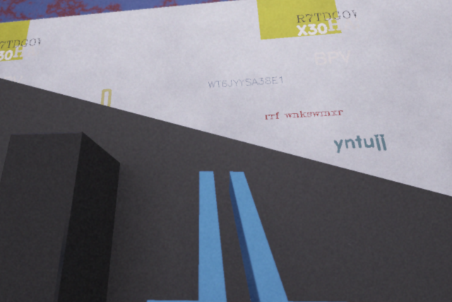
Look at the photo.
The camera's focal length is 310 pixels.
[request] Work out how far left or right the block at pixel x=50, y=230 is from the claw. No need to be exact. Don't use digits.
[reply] Left three inches.
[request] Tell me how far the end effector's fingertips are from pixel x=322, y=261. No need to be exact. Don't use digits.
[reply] Three inches.
